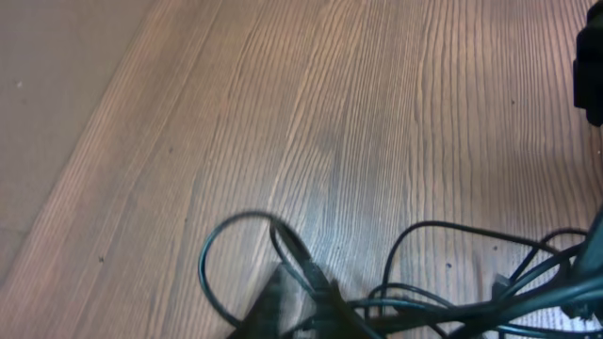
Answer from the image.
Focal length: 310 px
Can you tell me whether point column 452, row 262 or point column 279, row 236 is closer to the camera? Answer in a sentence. Point column 452, row 262 is in front.
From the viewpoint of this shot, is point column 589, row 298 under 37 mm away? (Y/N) N
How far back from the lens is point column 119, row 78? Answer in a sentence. The camera is 566 mm from point column 119, row 78.
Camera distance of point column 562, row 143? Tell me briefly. Maybe 344 mm.
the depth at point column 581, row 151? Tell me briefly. About 337 mm from the camera.
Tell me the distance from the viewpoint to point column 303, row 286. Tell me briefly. Close to 350 mm.
